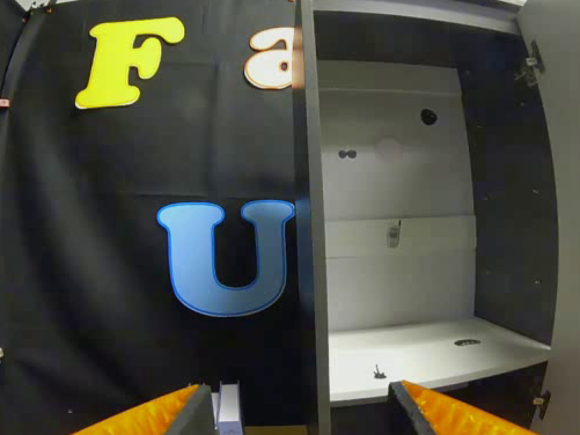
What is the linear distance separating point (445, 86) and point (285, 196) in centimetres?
47.7

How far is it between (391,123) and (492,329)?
0.52 m

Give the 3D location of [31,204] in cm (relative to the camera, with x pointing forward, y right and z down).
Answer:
(74.5, -63.0, -3.5)

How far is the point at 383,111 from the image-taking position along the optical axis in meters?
0.74

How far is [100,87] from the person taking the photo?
801mm

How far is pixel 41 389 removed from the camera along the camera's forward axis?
0.71 m

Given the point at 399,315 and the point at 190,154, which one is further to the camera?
the point at 190,154

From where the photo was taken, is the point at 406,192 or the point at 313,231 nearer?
the point at 313,231

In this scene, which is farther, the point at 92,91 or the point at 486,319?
the point at 92,91

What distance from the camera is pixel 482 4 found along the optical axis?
461mm

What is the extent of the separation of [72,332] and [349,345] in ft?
2.15

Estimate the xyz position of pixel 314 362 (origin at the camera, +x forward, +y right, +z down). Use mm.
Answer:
(413, 28, 198)

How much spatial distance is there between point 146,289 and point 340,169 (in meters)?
0.52

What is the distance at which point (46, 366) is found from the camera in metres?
0.72

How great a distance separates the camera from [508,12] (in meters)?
0.47

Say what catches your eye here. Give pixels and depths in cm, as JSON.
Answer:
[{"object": "cabinet", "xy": [423, 256], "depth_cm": 73.1}]

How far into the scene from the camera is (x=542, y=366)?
0.43 m

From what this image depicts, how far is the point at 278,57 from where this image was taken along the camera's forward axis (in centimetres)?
89.7
